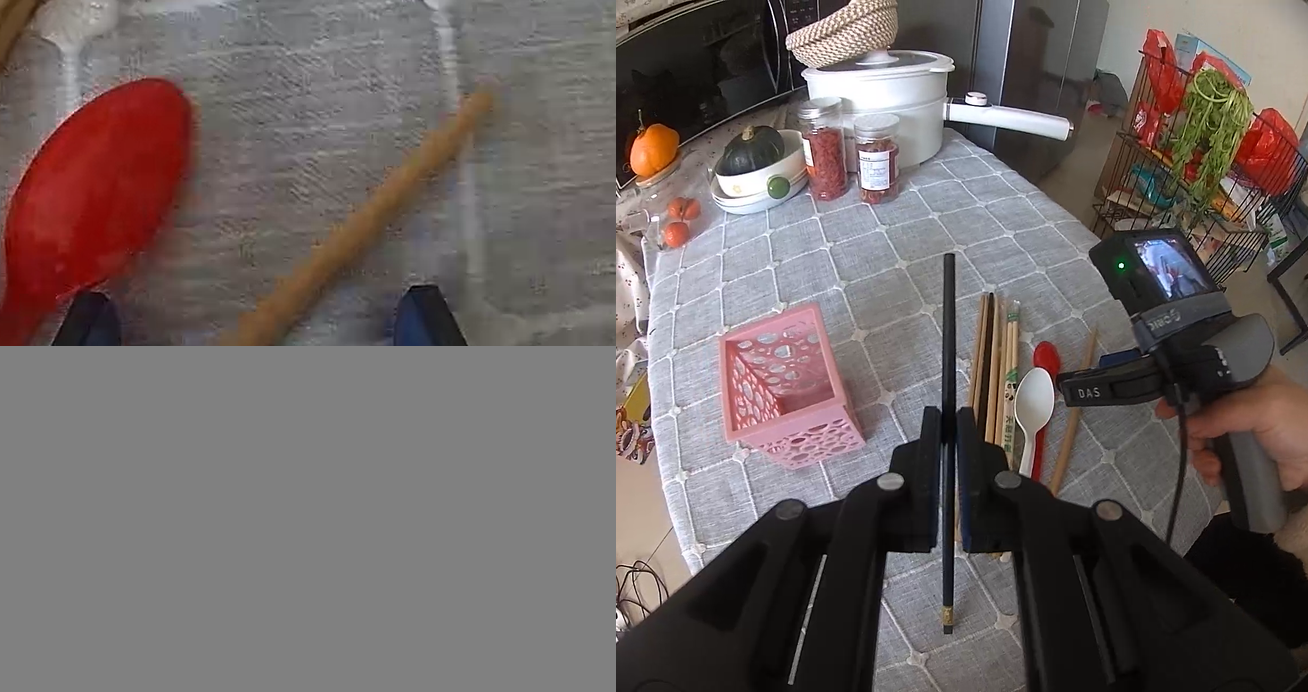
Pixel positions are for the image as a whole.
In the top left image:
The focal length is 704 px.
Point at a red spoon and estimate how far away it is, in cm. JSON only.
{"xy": [98, 195], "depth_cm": 11.9}
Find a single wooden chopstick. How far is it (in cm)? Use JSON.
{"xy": [314, 286], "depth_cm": 12.3}
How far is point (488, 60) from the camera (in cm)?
12.9
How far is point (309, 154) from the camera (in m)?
0.128
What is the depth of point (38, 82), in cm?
13.3
